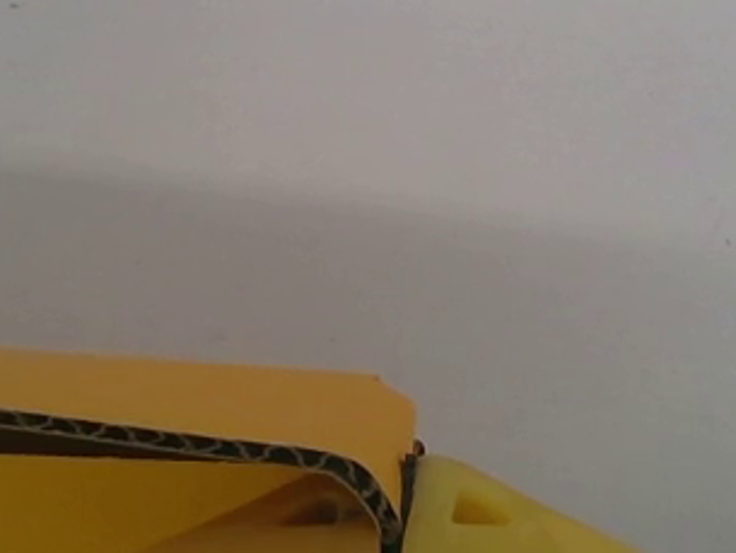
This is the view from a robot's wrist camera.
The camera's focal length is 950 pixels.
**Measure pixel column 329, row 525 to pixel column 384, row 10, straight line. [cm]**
21.2

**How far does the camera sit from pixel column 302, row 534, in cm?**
8.0

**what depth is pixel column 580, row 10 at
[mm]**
270

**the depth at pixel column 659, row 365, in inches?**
8.9

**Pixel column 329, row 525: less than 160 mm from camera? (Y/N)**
Y

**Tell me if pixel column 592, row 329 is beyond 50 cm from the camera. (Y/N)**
N

